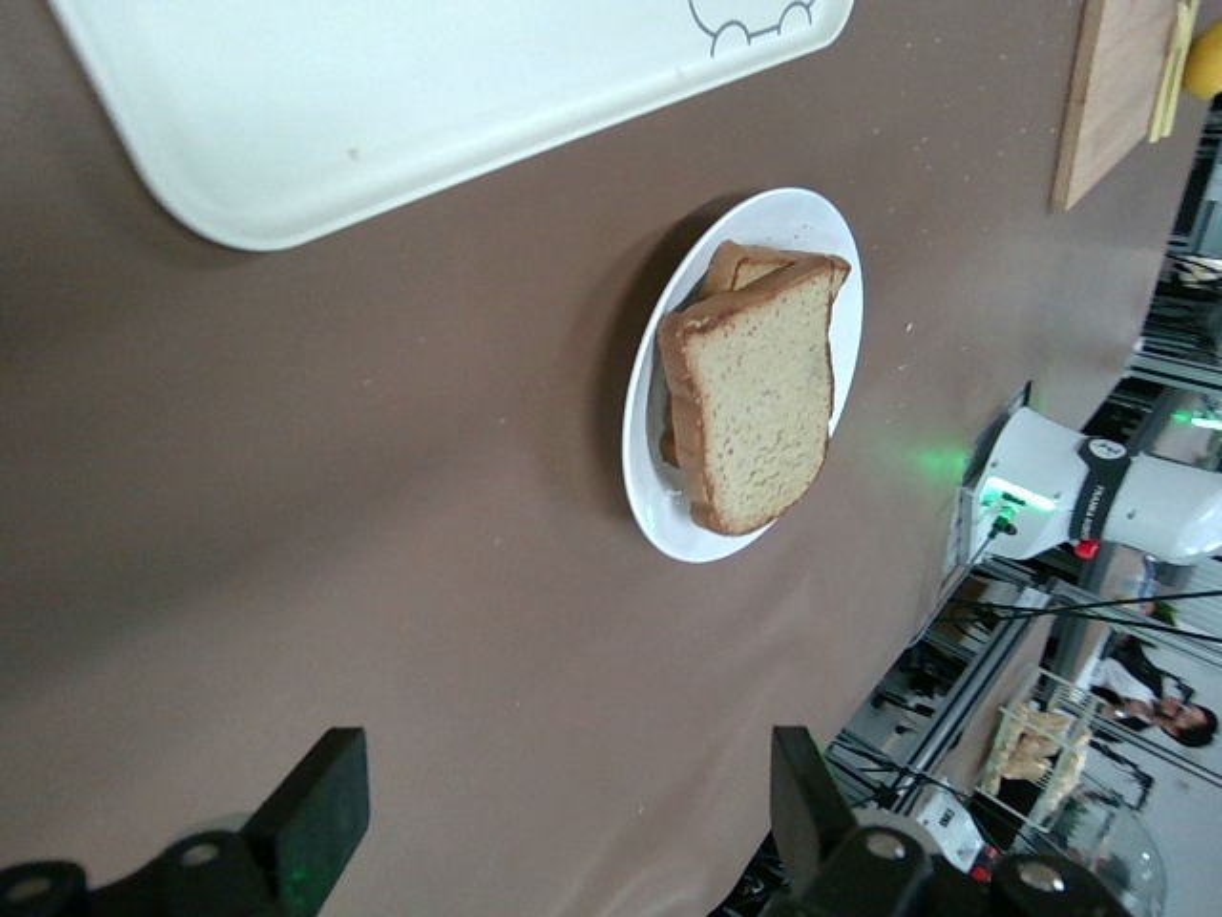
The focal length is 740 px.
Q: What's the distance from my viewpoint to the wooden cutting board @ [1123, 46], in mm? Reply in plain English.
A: I'd estimate 727mm.
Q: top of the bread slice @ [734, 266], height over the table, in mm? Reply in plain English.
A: Its top is 41mm up.
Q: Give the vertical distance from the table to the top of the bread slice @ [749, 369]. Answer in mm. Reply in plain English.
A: Its top is 64mm up.
